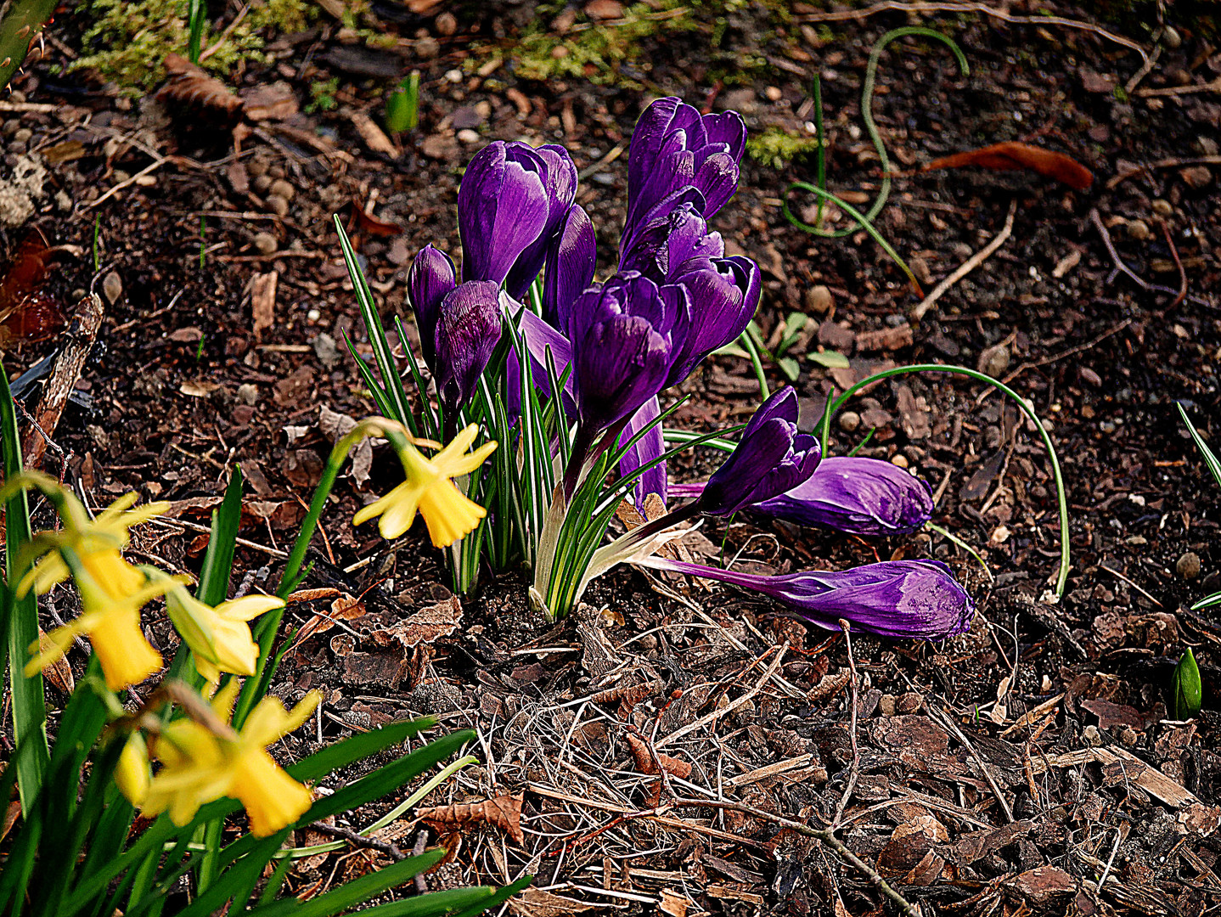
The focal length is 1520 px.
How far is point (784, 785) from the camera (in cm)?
49.1
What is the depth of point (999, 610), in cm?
57.4
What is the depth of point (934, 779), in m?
0.504
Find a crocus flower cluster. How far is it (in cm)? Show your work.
Location: (644, 362)
Edge pixels: (469, 166), (894, 635)
Apparent size = sqrt((894 - 469)^2 + (635 - 166)^2) = 633 px
True size ≈ 20.3 cm
Depth = focal length * true size / apparent size = 1520 * 20.3 / 633 = 48.7 cm
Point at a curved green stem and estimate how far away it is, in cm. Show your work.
Location: (1025, 409)
Edge pixels: (875, 373), (1066, 502)
Apparent size = sqrt((1066 - 875)^2 + (502 - 373)^2) = 230 px
True size ≈ 8.6 cm
Depth = focal length * true size / apparent size = 1520 * 8.6 / 230 = 56.8 cm
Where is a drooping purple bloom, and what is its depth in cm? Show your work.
Location: (861, 595)
Edge pixels: (638, 560), (973, 610)
Apparent size = sqrt((973 - 638)^2 + (610 - 560)^2) = 339 px
True size ≈ 11.9 cm
Depth = focal length * true size / apparent size = 1520 * 11.9 / 339 = 53.4 cm
